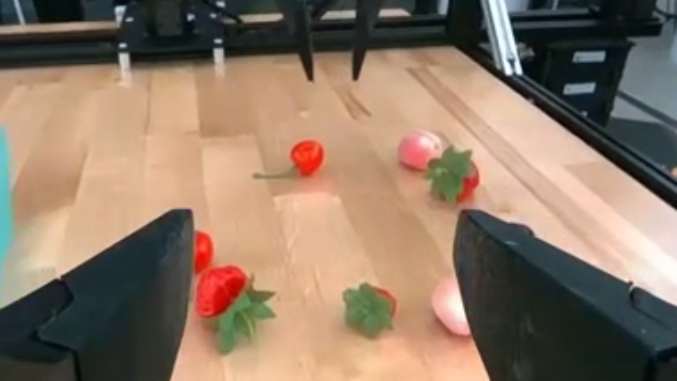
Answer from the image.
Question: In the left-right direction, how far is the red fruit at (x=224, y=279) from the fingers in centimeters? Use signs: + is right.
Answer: -3.7

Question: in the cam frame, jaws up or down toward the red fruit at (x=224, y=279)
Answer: down

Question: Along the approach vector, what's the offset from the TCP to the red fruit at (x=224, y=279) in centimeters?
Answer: 15.7

